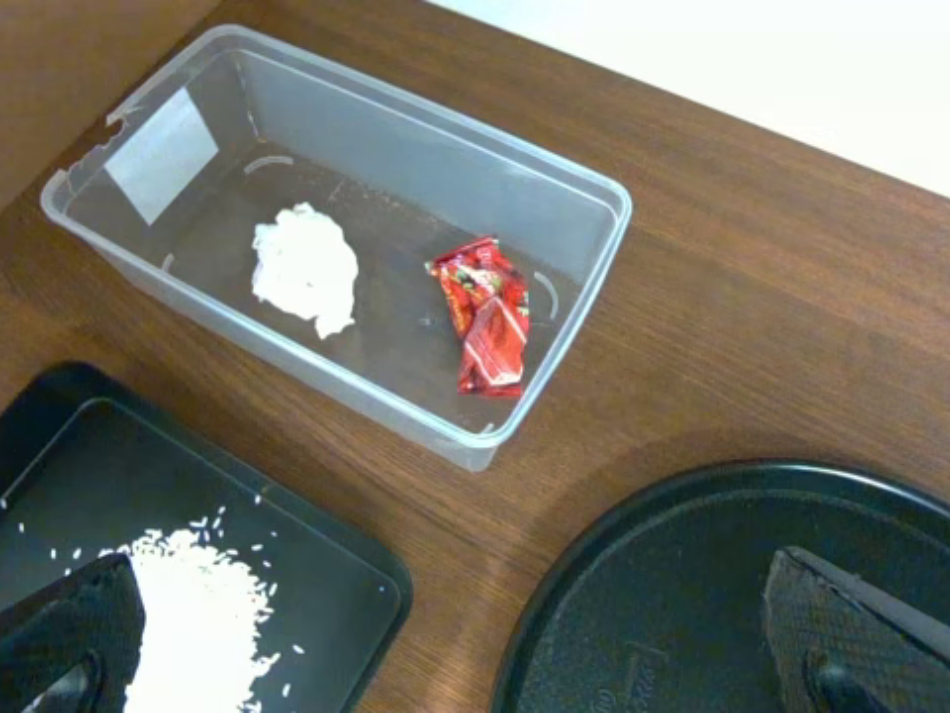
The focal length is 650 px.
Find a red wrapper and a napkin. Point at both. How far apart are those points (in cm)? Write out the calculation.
Red wrapper: at (483, 313), depth ≈ 41.8 cm
Napkin: at (305, 268), depth ≈ 43.2 cm
Difference in the image plane ≈ 12.3 cm
Depth difference = 43.2 − 41.8 = 1.4 cm
Straight-line distance = √(difference in the image plane² + depth difference²) = √(12.3² + 1.4²) = 12.4 cm
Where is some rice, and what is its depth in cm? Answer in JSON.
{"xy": [190, 607], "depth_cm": 36.7}
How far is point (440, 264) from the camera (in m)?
0.441
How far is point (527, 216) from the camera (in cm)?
44.0
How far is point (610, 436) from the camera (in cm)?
41.8
